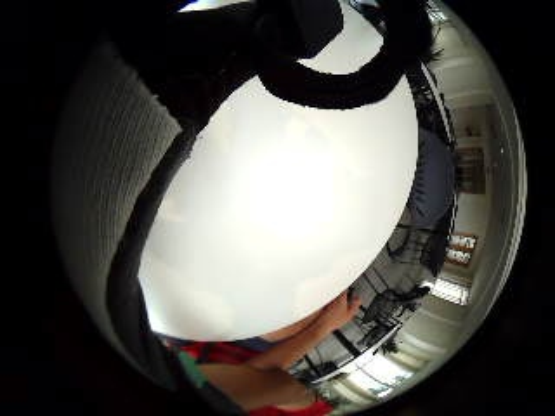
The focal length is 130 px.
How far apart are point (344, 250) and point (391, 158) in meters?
0.13

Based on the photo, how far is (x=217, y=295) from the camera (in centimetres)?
8.6

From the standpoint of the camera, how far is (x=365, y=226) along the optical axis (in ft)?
0.41

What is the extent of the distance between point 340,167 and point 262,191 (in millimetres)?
68

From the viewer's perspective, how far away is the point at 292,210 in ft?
0.31

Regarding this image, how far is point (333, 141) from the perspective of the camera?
0.322 ft

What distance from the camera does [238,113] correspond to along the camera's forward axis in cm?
7.7

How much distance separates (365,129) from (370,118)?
2.0 centimetres

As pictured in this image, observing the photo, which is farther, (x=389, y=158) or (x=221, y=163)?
(x=389, y=158)

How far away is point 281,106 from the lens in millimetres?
84

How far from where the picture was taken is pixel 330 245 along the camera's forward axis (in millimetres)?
111

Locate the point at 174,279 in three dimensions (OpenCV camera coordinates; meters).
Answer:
(-0.087, 0.064, 0.074)

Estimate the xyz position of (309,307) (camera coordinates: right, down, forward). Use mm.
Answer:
(31, 120, 118)

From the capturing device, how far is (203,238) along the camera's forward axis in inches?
3.12

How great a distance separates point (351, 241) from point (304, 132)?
0.11 meters

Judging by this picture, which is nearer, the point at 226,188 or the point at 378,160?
the point at 226,188

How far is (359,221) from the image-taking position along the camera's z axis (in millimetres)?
120

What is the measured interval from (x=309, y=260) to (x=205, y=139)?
0.404ft

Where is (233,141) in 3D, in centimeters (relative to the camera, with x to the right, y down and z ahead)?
(-3.2, -3.9, 7.8)

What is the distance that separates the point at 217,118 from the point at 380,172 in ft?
0.54

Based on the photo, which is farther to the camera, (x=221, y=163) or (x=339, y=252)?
(x=339, y=252)
